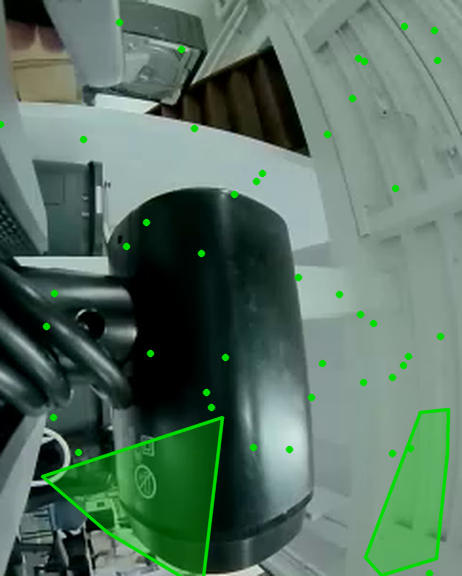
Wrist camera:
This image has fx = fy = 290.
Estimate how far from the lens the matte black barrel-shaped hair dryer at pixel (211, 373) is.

3.8 in

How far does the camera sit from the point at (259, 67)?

97.2 in

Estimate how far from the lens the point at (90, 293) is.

3.7 in

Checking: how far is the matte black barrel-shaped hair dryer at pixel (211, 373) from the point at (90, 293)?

2.1 in

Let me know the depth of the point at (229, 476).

3.6 in

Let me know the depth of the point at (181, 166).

58.6 in

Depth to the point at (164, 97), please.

83.7 in

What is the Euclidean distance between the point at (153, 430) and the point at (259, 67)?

126.5 in

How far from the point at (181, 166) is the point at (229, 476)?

62.7 in

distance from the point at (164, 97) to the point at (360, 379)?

98.0 in

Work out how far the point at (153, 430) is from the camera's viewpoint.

3.7 in

